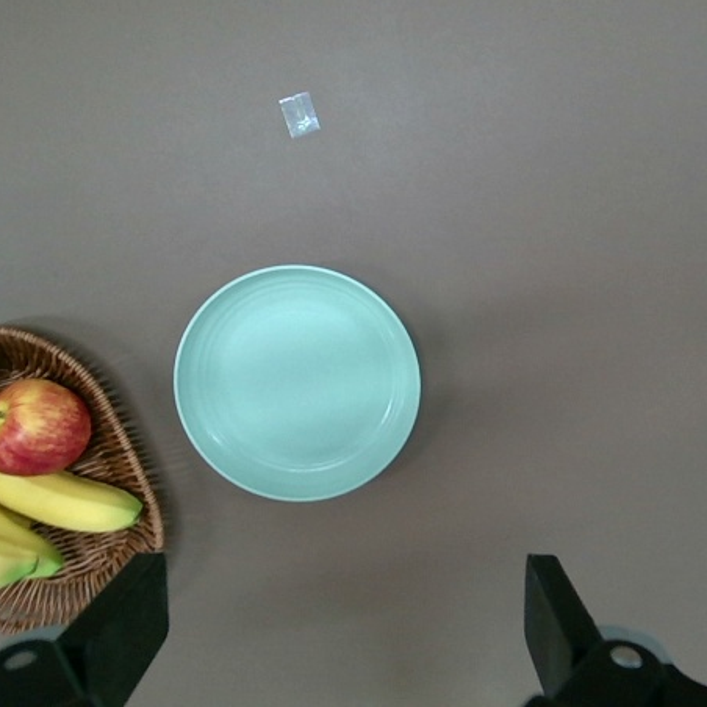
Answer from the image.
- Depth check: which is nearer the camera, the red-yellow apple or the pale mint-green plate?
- The red-yellow apple
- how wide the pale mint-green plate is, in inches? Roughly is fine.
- 8 inches
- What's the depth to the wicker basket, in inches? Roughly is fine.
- 19 inches
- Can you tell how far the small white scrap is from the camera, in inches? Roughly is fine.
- 19 inches
